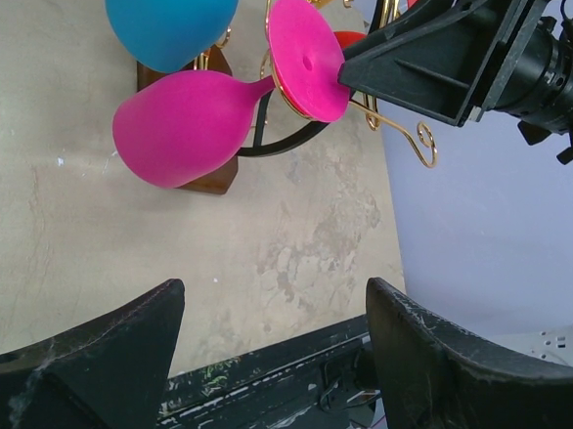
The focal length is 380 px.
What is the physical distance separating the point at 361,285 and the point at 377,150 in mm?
334

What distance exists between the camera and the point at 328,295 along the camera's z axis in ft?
2.08

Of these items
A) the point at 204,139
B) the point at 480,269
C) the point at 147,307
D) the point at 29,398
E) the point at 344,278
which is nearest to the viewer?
the point at 29,398

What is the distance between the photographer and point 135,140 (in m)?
0.28

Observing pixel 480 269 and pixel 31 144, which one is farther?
pixel 480 269

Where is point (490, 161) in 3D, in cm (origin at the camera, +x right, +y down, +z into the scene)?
(42.5, -11.0, 77.9)

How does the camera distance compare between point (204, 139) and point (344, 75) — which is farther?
point (204, 139)

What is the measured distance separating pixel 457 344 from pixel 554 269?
78.0cm

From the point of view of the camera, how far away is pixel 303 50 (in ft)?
0.73

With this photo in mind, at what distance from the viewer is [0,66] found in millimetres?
341

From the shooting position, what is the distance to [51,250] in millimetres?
343

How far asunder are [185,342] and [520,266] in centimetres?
65.9

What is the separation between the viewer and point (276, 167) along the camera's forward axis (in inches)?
23.44

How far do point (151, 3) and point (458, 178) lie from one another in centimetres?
72.5

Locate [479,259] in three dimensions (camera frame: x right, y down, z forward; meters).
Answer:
(0.409, 0.095, 0.789)

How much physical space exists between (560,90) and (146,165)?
0.991 feet

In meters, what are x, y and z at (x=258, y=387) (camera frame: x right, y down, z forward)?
(-0.036, 0.224, 0.485)

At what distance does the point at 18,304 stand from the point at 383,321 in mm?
326

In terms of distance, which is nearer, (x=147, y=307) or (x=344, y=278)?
(x=147, y=307)

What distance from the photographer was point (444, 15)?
21.9 centimetres

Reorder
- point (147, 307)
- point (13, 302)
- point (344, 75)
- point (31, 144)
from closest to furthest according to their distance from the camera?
point (147, 307)
point (344, 75)
point (13, 302)
point (31, 144)

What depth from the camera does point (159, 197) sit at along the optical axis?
1.425ft

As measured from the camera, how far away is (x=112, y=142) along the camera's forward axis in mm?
405
